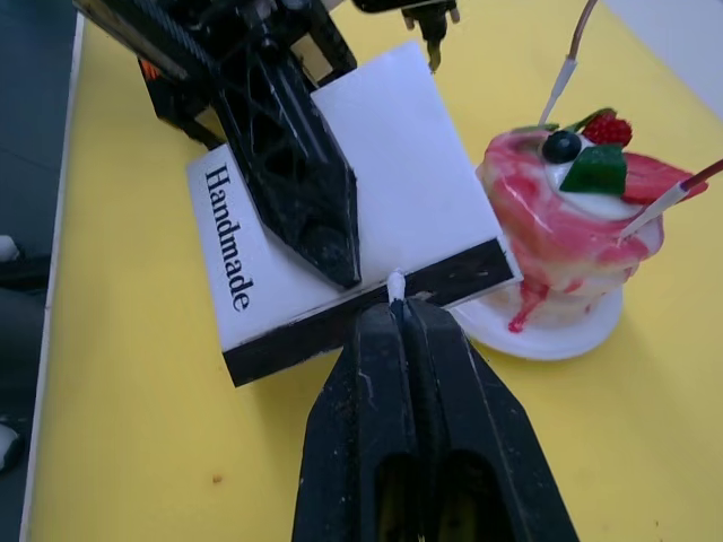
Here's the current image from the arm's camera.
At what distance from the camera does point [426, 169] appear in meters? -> 0.115 m
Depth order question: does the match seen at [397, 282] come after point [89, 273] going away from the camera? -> no
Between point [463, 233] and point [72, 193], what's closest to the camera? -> point [463, 233]
